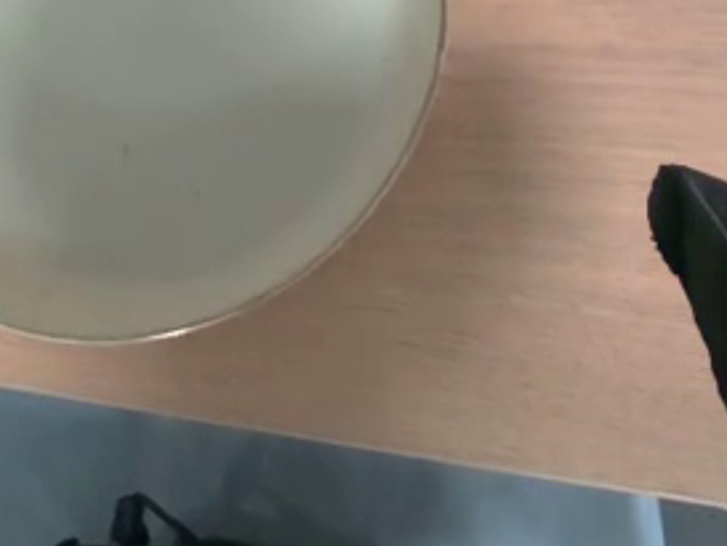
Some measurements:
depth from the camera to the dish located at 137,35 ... 221 millimeters
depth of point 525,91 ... 209 millimeters
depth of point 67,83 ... 219 millimeters
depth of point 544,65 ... 211 millimeters
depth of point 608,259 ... 197 millimeters
